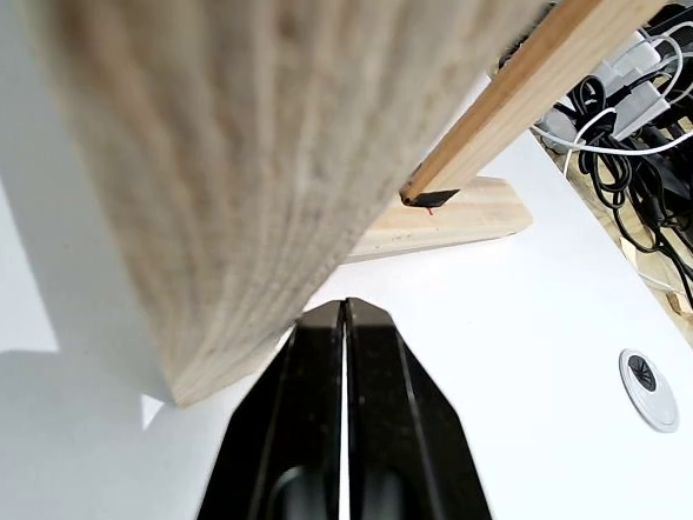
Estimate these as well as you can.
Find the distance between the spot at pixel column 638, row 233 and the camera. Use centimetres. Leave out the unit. 43.2
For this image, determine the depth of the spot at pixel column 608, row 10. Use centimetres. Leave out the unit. 10.6
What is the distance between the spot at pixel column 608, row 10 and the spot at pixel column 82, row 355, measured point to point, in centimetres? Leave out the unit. 18.2
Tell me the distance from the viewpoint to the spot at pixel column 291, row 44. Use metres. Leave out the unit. 0.043
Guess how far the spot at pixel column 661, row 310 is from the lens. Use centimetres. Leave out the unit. 32.7
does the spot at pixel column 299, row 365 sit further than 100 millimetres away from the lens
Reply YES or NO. NO.
